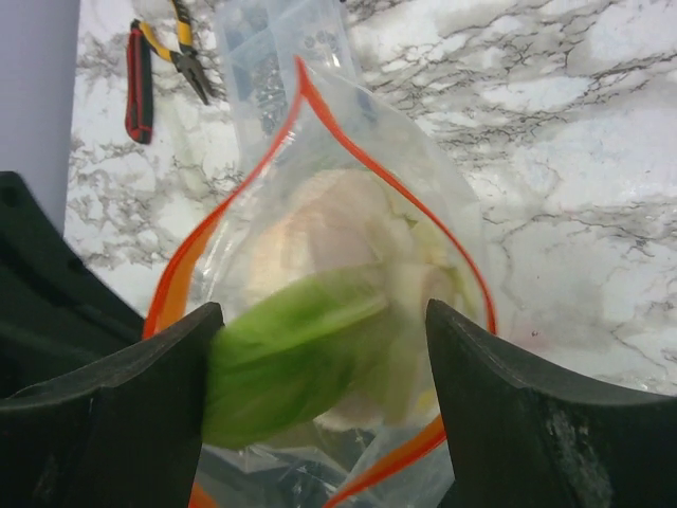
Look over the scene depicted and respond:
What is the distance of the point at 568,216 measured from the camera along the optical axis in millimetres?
309

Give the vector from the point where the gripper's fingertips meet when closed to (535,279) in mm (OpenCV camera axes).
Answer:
(157, -1, 172)

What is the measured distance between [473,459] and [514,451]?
2.7 cm

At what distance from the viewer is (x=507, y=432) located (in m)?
0.077

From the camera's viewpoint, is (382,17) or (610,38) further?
(382,17)

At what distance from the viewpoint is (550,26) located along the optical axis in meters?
0.312

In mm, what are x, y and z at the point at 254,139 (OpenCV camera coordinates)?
(-95, -128, 454)

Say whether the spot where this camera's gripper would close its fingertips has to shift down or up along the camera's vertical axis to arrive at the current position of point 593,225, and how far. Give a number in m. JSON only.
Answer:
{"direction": "up", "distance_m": 0.042}

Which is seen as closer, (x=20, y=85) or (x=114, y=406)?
(x=114, y=406)

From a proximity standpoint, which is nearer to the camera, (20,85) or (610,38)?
(610,38)

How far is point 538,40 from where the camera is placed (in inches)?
12.45

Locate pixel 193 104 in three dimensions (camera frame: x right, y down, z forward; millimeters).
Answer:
(-181, -186, 505)

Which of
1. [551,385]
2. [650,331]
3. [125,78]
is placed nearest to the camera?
[551,385]

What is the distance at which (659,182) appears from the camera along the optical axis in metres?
0.281

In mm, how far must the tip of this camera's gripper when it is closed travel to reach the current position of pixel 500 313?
231

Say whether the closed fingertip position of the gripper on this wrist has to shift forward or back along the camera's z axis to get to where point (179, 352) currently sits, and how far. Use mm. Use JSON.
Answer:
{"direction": "back", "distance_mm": 44}

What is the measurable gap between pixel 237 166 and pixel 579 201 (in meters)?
0.343

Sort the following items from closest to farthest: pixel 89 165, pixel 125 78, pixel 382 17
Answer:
1. pixel 382 17
2. pixel 125 78
3. pixel 89 165

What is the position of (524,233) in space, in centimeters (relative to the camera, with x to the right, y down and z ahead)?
(14.4, -1.8, 32.5)

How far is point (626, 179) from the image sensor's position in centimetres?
29.1

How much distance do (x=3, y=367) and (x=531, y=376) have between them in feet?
0.545

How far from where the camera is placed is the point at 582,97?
0.303 metres

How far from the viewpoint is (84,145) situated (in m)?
0.622

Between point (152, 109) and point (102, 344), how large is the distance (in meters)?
0.481

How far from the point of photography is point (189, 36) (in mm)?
495

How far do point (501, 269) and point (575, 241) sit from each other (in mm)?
57

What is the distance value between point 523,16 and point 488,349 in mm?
327
